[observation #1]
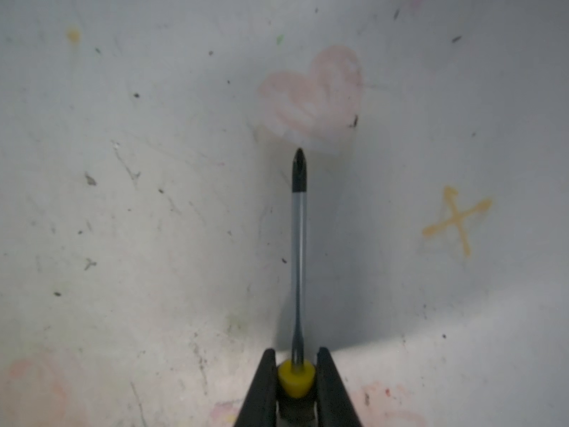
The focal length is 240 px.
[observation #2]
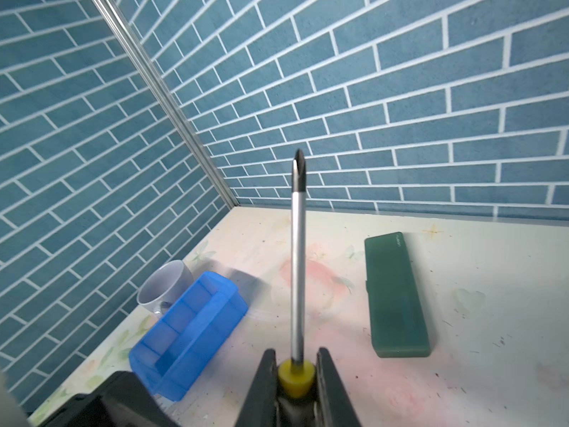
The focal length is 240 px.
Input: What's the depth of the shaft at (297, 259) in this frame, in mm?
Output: 88
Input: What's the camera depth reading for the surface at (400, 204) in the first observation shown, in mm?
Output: 90
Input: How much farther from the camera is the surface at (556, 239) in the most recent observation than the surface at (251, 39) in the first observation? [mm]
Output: 255
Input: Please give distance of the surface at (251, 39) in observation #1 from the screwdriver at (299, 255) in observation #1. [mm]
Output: 74
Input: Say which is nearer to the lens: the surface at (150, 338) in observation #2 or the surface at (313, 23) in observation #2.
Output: surface at (313, 23) in observation #2
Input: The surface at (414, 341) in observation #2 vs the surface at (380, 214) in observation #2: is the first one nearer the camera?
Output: yes
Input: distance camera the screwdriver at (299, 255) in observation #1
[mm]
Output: 93
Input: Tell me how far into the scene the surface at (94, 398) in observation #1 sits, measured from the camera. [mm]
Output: 110
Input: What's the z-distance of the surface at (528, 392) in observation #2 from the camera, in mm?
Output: 240
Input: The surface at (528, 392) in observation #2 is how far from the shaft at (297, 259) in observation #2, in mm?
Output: 333
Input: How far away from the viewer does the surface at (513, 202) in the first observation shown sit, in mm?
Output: 87
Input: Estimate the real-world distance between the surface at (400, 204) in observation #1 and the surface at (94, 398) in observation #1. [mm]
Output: 156
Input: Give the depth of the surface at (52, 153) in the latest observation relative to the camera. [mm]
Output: 579
